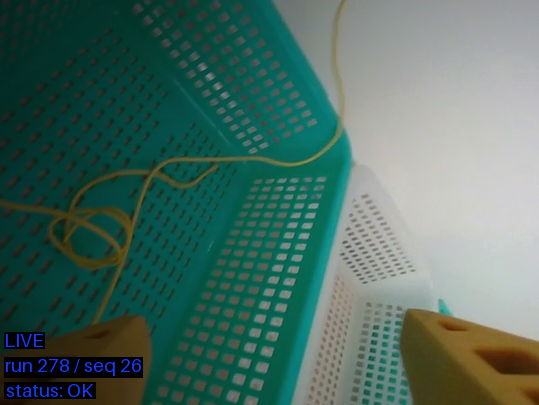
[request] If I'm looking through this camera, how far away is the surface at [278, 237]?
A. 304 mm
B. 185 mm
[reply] A. 304 mm
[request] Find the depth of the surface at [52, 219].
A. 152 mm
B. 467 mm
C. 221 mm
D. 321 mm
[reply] C. 221 mm
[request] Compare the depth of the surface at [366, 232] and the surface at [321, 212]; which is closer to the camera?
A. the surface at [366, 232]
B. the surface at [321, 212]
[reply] B. the surface at [321, 212]
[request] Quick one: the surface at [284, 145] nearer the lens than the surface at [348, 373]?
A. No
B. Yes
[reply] B. Yes
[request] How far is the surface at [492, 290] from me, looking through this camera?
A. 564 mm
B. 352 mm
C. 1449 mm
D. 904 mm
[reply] A. 564 mm
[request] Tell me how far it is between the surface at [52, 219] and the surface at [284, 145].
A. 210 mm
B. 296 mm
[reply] A. 210 mm
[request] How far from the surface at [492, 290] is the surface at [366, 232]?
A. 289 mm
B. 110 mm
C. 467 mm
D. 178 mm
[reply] A. 289 mm
